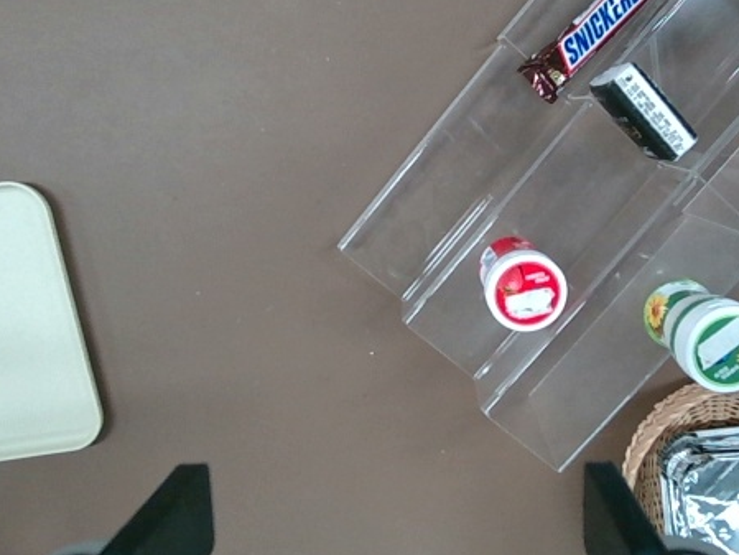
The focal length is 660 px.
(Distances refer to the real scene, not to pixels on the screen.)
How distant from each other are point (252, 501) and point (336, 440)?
0.337 feet

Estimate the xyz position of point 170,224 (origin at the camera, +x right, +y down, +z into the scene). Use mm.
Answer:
(-177, -48, 609)

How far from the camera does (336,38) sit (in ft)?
1.835

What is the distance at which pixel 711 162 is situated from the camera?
1.526ft

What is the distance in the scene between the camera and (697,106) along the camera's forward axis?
1.763 feet

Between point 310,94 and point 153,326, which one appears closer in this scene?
point 310,94

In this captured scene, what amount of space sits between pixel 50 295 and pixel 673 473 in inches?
22.83

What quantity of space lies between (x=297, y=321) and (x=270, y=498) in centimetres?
18.0

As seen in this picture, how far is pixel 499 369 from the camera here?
526mm

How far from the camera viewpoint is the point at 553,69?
0.485 meters

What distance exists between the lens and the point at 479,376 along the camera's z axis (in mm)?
568

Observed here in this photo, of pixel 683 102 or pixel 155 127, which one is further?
pixel 155 127

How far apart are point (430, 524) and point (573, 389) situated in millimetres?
230

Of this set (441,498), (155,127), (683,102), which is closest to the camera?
(683,102)

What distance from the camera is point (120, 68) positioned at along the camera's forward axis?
58.1 cm

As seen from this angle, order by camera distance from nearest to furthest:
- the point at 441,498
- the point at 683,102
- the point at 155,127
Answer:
the point at 683,102 → the point at 155,127 → the point at 441,498

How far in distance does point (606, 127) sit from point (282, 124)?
0.940 feet

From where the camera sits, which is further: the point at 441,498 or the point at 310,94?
the point at 441,498

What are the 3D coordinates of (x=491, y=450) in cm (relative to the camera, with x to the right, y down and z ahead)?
(11.9, 16.9, 63.7)

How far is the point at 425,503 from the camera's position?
0.654 meters

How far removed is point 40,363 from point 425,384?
1.163ft

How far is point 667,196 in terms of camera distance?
19.56 inches

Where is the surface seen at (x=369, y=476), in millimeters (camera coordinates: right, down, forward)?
(1, 194, 652)
